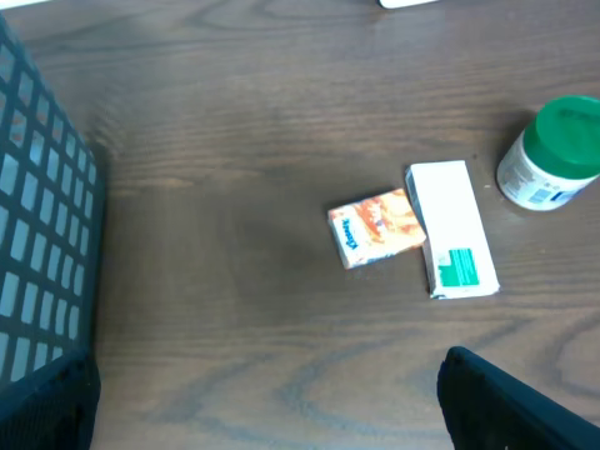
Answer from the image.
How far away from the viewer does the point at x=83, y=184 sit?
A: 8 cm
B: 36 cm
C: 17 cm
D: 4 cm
B

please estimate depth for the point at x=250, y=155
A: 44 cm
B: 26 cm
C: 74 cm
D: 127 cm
A

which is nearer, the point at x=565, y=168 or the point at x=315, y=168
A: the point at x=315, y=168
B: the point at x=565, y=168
B

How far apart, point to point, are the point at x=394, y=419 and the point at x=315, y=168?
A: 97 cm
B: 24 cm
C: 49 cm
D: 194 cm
B

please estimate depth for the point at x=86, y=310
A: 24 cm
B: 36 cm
B

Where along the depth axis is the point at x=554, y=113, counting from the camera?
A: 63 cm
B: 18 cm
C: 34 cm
C

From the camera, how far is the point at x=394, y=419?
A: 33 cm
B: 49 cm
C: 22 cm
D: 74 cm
A

